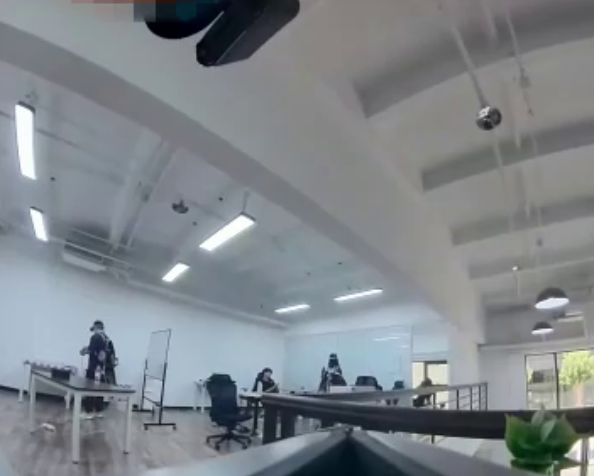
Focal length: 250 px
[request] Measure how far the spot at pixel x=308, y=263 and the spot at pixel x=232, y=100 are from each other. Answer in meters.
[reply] 4.54
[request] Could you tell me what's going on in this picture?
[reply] It's a tilted, low view of a bright, white-walled workspace with a wooden floor, where a few people in dark clothes are among tables and office chairs under ceiling lights.
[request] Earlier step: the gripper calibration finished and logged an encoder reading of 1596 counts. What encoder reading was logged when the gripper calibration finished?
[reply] 1596 counts
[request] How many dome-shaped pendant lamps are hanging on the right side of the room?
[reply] There are two dome-shaped pendant lamps.
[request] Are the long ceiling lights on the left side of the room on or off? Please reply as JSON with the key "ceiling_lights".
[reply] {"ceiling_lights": "on"}
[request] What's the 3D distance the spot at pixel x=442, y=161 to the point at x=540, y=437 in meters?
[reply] 3.41
